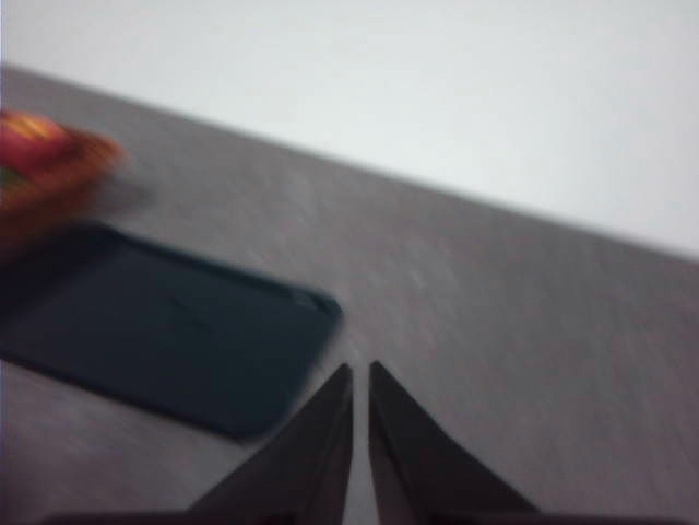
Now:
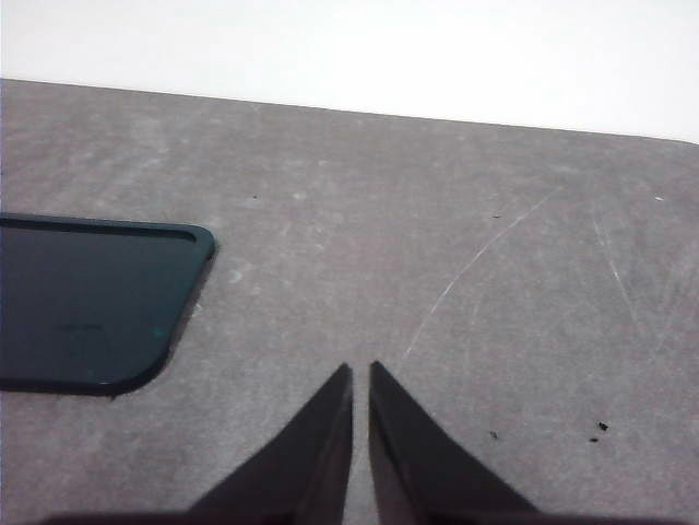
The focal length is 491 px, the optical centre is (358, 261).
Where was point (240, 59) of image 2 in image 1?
[391, 137]
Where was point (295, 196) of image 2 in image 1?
[416, 281]
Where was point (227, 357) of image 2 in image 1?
hidden
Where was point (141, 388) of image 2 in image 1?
[261, 439]
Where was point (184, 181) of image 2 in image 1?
[323, 246]
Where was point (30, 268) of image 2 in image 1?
[195, 307]
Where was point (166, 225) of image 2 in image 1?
[304, 290]
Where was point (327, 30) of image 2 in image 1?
[476, 124]
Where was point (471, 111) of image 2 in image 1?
[604, 220]
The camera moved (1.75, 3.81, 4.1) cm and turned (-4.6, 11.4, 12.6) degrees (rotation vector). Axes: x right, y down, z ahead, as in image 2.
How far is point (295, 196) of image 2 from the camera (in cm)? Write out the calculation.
Same point in image 1: (416, 281)
Lens distortion: small
With the camera's turn undone = (416, 281) rotated by (4.6, -11.4, -12.6) degrees = (317, 239)
Disparity in y = 239 - 196 = 43 px
Pixels from centre = 239 - 261 = -22 px
Depth = (focal length * move down - pixels from centre * move ahead) / disparity = (491 * 3.81 - (-22) * 4.1) / 43 = (1870.71 - (-90.2)) / 43 = 1960.91 / 43 = 45.6 cm
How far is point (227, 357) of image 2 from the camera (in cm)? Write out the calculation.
Same point in image 1: hidden, so can't triangulate
Depth by eye ≈ 28.2 cm
